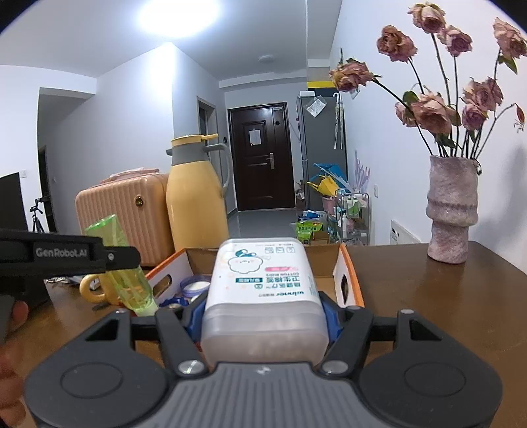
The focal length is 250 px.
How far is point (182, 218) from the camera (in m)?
0.535
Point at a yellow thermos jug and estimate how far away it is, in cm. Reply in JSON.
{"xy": [194, 191], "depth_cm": 52.1}
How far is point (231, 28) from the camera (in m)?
2.155
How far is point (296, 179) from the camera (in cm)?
466.3
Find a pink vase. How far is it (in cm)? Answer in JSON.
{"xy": [453, 194], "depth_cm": 40.1}
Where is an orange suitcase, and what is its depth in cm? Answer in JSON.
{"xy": [134, 195], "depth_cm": 52.7}
